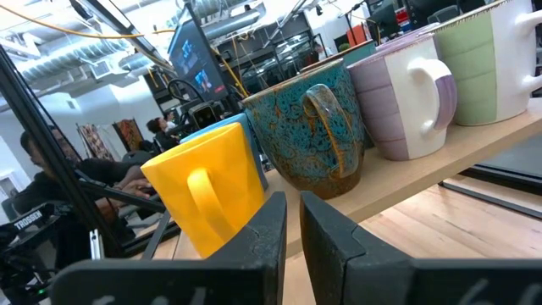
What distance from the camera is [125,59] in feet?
12.962

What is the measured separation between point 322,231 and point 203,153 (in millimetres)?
135

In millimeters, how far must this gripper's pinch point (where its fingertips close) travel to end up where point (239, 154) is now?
114

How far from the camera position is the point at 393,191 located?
229 mm

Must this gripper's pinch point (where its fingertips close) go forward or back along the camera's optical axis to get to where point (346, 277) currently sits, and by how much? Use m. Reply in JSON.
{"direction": "back", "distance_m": 0.046}

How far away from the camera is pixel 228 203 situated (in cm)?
21.3

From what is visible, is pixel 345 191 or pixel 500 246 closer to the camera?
pixel 345 191

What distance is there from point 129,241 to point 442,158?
85.8 centimetres

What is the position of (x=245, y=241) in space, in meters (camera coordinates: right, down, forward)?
(-0.006, 0.021, 0.065)

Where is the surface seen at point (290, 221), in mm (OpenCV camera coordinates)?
(19, 61, 251)

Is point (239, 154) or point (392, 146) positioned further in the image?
point (392, 146)

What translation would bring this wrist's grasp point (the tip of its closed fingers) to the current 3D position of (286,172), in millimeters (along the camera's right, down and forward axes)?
(5, -2, 146)

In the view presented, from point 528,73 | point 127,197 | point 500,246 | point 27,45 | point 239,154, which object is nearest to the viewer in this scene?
point 239,154

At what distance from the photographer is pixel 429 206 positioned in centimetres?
42.6

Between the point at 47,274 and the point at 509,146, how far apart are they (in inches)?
42.54

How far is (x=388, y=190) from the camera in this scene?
0.234 meters

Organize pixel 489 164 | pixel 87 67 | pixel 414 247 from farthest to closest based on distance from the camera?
1. pixel 87 67
2. pixel 489 164
3. pixel 414 247

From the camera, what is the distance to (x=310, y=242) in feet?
0.302

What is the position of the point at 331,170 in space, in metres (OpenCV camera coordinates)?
(0.053, 0.014, 0.236)

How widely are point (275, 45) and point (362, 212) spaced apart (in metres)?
4.517

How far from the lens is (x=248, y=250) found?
61mm

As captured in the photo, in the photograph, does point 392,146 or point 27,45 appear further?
point 27,45

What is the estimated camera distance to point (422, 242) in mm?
363

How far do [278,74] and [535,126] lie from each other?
14.255 feet

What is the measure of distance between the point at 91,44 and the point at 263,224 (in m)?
4.562

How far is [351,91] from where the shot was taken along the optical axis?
239 millimetres

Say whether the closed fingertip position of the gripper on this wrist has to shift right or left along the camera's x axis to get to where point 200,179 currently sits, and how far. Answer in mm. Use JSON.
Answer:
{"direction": "left", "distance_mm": 56}
